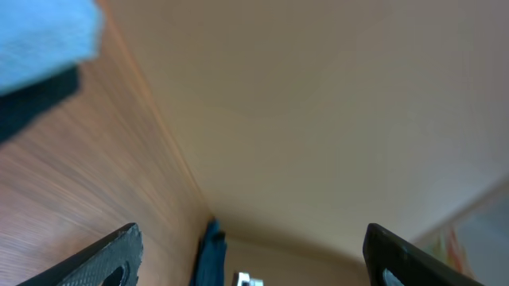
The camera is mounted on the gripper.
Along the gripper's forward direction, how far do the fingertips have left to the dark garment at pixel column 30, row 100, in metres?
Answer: ~0.168 metres.
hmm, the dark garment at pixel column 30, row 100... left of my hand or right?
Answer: Left.
